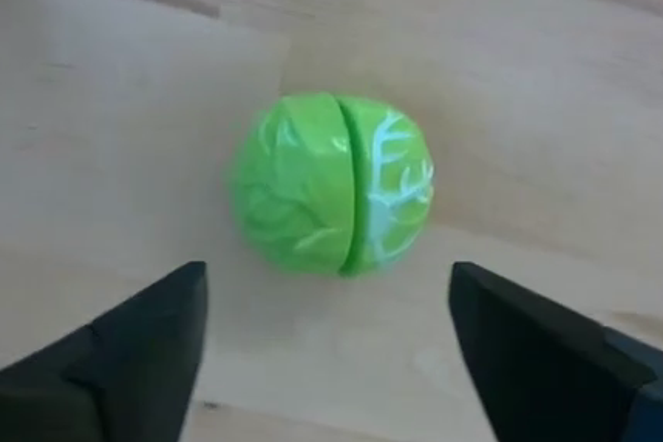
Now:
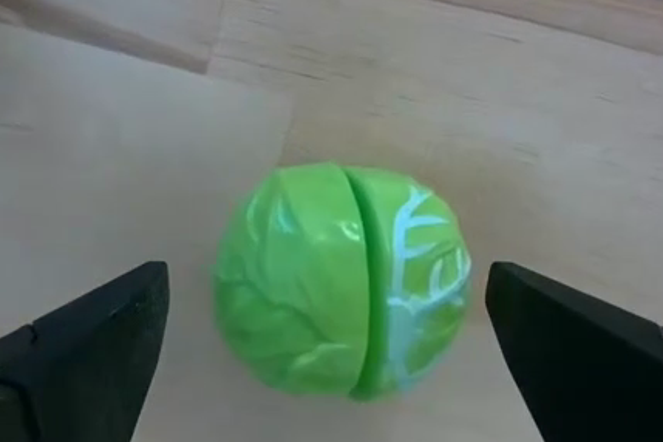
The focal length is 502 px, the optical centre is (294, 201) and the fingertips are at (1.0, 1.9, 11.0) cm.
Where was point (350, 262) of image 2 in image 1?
[340, 167]
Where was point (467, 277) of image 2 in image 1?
[430, 180]
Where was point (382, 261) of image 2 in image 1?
[364, 166]
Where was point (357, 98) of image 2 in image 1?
[343, 35]
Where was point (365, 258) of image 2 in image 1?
[351, 164]
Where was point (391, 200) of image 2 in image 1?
[372, 120]
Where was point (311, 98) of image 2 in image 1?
[305, 36]
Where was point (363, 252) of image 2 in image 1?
[350, 160]
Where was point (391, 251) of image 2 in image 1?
[371, 158]
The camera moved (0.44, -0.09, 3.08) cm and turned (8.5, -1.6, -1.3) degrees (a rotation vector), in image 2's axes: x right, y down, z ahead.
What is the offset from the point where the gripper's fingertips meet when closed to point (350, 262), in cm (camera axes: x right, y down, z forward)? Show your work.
In image 1: (340, 167)
Lens distortion: small
Corrected for the turn = (340, 167) rotated by (-8.5, 1.6, 1.3) degrees = (354, 243)
Parallax in y = 243 − 262 = -19 px
Pixels from centre = 243 − 201 = 42 px
Depth = (focal length × move down − pixels from centre × move ahead) / parallax = (502 × (-0.09) − 42 × 3.08) / (-19) = (-45.18 − 129.36) / (-19) = -174.54 / (-19) = 9.2 cm
Right of the camera = (x − centre x) × depth / focal length = (350 − 294) × 9.2 / 502 = 1.0 cm
Down from the camera = (y − centre y) × depth / focal length = (262 − 201) × 9.2 / 502 = 1.1 cm
Offset = (right, down, depth) − fingertips = (1.0, 1.1, 9.2) − (1.0, 1.9, 11.0) = (0.0, -0.8, -1.8) cm
Between the fingers? maybe
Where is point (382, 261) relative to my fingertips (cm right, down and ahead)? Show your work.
In image 1: (364, 166)
Lens distortion: small
Corrected for the turn = (364, 166) rotated by (-8.5, 1.6, 1.3) degrees = (378, 242)
Parallax in y = 242 − 261 = -19 px
Pixels from centre = 242 − 201 = 41 px
Depth = (focal length × move down − pixels from centre × move ahead) / parallax = (502 × (-0.09) − 41 × 3.08) / (-19) = (-45.18 − 126.28) / (-19) = -171.46 / (-19) = 9.0 cm
Right of the camera = (x − centre x) × depth / focal length = (382 − 294) × 9.0 / 502 = 1.6 cm
Down from the camera = (y − centre y) × depth / focal length = (261 − 201) × 9.0 / 502 = 1.1 cm
Offset = (right, down, depth) − fingertips = (1.6, 1.1, 9.0) − (1.0, 1.9, 11.0) = (0.6, -0.8, -2.0) cm
Between the fingers? maybe
